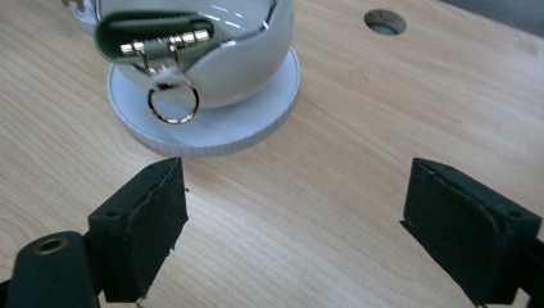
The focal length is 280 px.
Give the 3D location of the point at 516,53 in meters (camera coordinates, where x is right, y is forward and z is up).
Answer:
(0.268, 0.304, 0.110)

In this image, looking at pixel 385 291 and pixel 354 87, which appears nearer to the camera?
pixel 385 291

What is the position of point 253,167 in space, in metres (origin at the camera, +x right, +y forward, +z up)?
(-0.014, 0.216, -0.011)

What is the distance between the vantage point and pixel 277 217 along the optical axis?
19.7 cm

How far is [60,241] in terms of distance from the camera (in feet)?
0.202

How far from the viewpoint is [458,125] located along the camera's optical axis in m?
0.248

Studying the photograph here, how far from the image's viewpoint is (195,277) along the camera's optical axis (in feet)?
0.573

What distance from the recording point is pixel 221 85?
17.4 cm

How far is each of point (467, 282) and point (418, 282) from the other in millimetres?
128

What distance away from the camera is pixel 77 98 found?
24.3 cm

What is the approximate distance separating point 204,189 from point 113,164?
0.074 m

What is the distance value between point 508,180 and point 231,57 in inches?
9.22

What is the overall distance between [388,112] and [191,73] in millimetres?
176

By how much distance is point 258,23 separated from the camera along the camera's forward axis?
0.529ft

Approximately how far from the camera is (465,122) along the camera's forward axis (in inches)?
9.85

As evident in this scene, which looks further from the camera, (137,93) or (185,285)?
(137,93)

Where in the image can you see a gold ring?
(173, 102)
